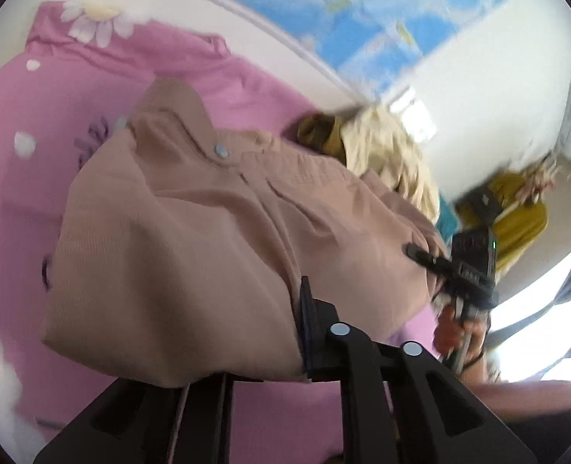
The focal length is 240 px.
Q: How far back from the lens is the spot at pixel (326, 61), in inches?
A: Approx. 14.3 in.
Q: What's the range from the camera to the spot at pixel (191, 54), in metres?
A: Approx. 0.281 m.
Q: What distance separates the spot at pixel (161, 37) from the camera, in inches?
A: Approx. 9.4 in.
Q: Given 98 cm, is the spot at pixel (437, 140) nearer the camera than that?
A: Yes.
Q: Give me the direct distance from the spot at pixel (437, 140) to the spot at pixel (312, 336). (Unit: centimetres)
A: Approx. 79.5 cm.
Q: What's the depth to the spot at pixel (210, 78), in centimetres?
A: Approx. 32.3 cm.
